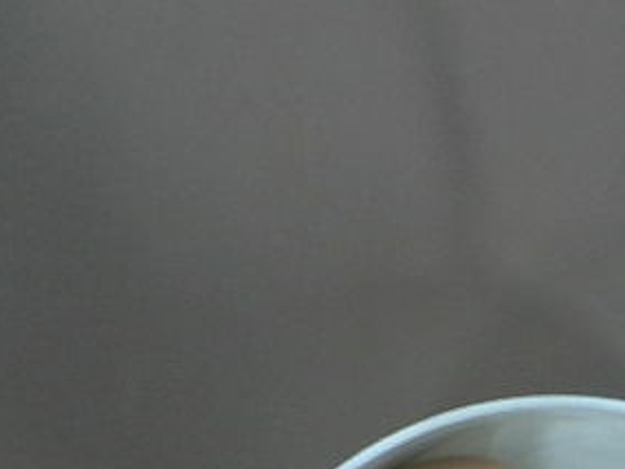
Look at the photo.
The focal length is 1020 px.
Question: At what distance from the camera does the spot at pixel column 7, row 91 appear (mm)?
Answer: Depth: 226 mm.

Question: Where along the depth axis is the spot at pixel column 108, row 153, counting from the camera (mm)?
Answer: It's roughly 222 mm from the lens.

Question: Quick sanity check: the spot at pixel column 196, row 230 more than 400 mm out from the camera? Answer yes or no.
Answer: No

